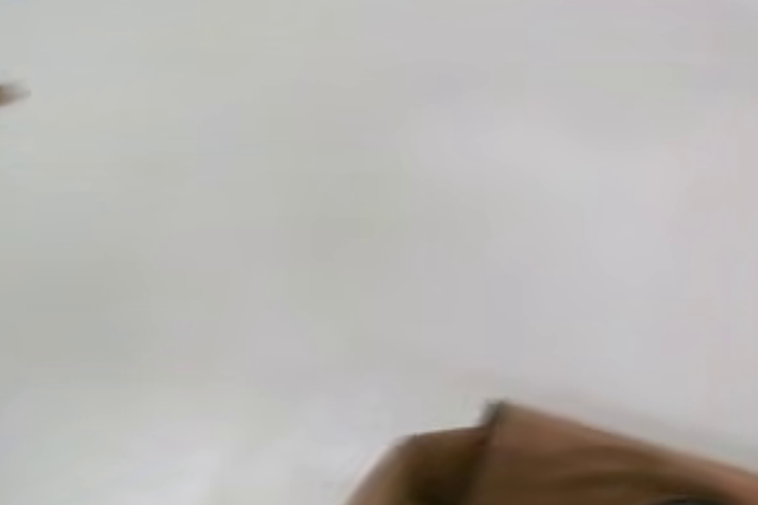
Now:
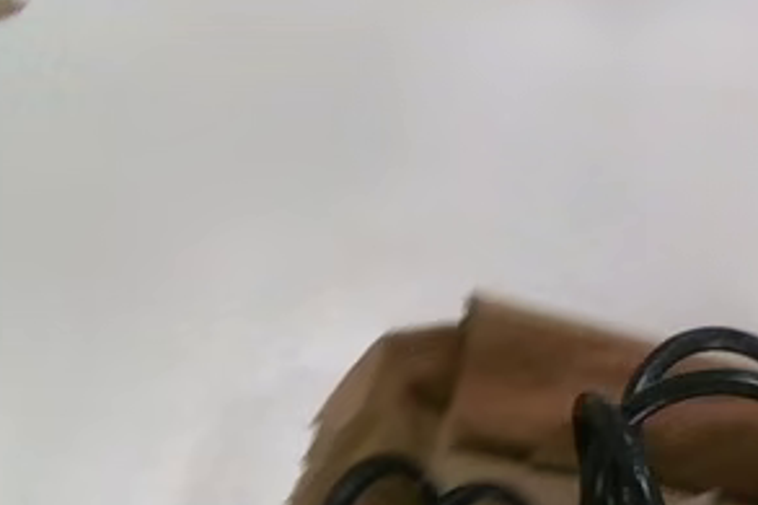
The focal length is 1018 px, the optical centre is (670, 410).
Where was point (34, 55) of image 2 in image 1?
[29, 145]
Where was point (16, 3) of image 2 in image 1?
[12, 94]
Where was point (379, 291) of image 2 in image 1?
[377, 393]
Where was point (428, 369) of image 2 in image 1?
[440, 474]
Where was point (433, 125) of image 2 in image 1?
[429, 233]
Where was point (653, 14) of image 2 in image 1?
[633, 139]
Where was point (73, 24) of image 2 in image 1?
[70, 117]
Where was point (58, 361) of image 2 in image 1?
[47, 455]
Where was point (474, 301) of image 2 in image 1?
[500, 407]
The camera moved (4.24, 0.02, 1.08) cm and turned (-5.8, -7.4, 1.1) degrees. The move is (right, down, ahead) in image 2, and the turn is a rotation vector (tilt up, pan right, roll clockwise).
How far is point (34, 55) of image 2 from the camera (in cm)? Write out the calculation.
In image 1: (29, 145)
Lens distortion: too large to triangulate
Depth ≈ 33.5 cm
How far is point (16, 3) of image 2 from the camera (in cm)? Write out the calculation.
In image 1: (12, 94)
Lens distortion: too large to triangulate
Depth ≈ 34.0 cm
